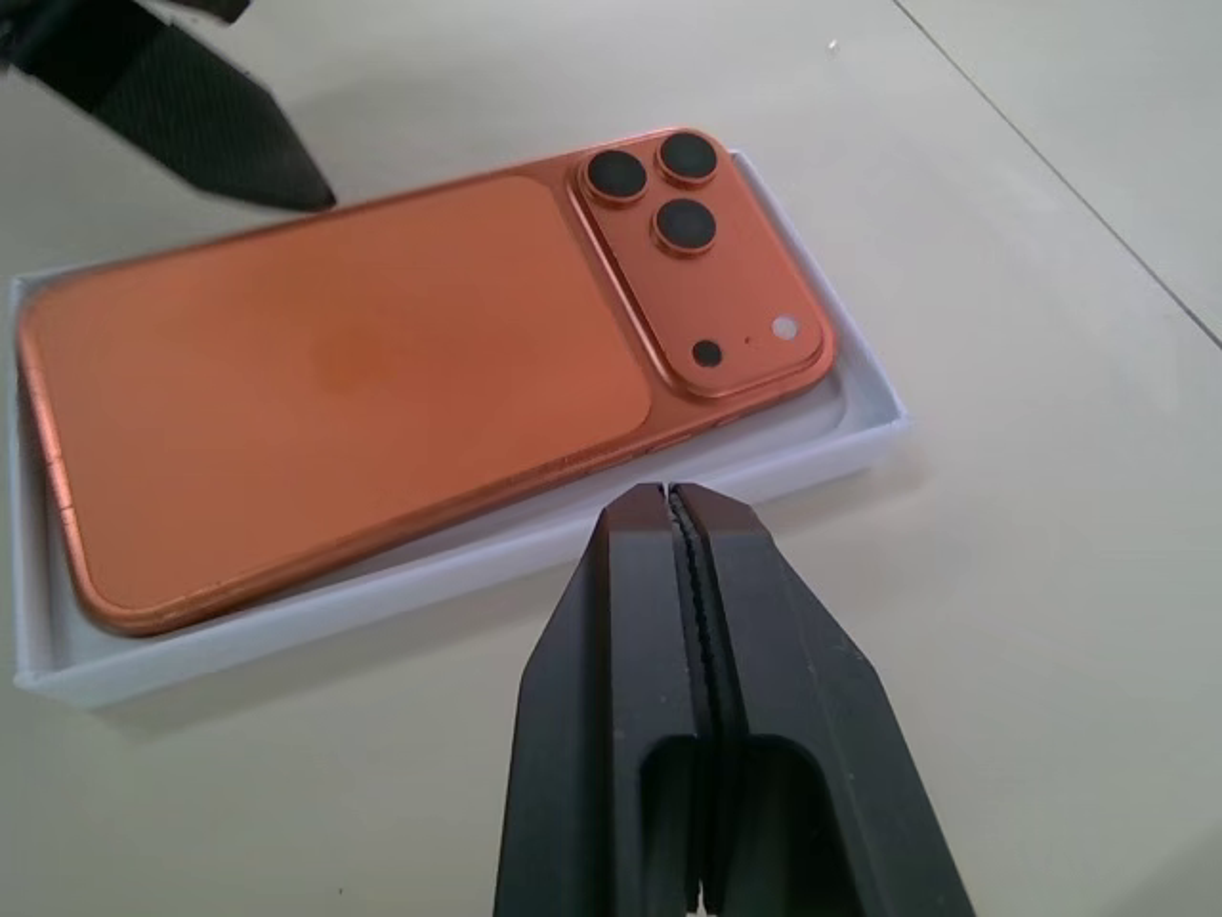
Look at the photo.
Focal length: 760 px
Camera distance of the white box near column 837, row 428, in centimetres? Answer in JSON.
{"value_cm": 18.3}
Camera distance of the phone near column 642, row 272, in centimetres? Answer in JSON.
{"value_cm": 18.0}
